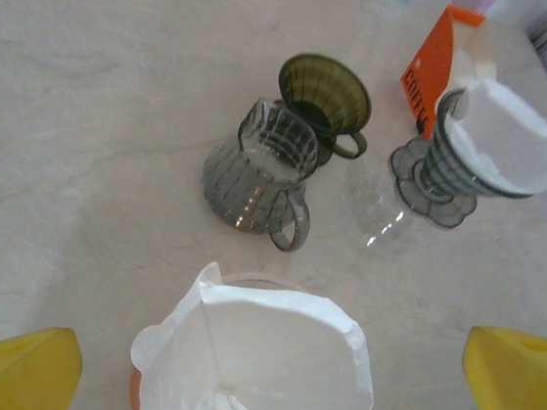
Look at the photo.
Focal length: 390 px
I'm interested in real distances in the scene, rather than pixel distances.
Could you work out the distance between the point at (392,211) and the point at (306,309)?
They're about 309 mm apart.
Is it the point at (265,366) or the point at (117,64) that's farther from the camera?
The more distant is the point at (117,64).
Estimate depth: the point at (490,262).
Depth: 492 mm.
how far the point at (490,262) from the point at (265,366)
About 393 mm, straight-line.
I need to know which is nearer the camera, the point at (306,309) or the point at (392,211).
That's the point at (306,309).
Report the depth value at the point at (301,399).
206 mm from the camera.
